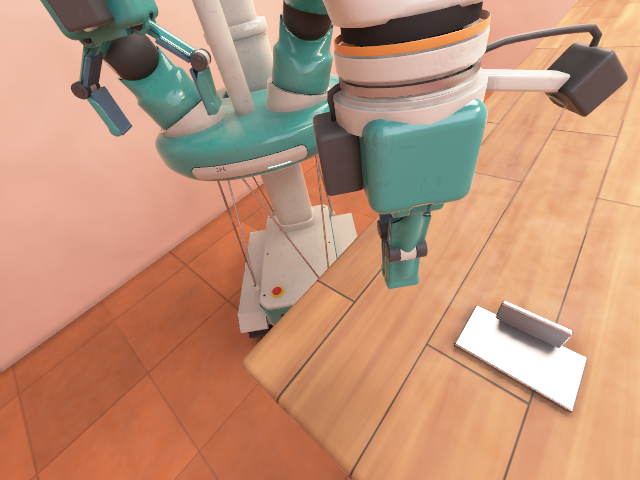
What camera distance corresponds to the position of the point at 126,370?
44.87 inches

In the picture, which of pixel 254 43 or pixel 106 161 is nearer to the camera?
pixel 254 43

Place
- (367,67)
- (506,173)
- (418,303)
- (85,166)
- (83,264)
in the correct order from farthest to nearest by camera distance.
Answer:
1. (83,264)
2. (85,166)
3. (506,173)
4. (418,303)
5. (367,67)

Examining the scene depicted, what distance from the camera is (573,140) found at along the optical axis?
1.584 ft

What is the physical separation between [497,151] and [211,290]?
1.27 m

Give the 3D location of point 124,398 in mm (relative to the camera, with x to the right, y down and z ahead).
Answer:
(-736, 596, 1058)

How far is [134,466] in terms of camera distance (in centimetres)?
89.4

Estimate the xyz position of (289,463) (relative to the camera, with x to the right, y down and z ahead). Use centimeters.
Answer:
(-9.0, 65.6, 82.6)

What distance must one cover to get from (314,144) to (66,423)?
1337 millimetres

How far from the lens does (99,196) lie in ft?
4.22

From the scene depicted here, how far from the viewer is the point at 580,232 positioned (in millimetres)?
349

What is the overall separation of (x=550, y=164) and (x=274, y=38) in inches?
68.03

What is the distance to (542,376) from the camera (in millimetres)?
245

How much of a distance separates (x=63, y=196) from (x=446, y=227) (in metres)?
1.50

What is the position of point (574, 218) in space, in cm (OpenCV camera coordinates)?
(33.1, -2.8, 36.6)

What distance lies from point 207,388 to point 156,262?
2.826ft

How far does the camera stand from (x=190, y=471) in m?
0.86

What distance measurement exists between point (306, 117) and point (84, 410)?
131.9cm

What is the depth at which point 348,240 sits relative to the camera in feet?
3.97

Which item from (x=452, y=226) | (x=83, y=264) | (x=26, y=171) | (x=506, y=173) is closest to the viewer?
(x=452, y=226)

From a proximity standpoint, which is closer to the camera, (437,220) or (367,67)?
(367,67)

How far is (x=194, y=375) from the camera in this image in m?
1.07

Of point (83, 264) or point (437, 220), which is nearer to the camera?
point (437, 220)
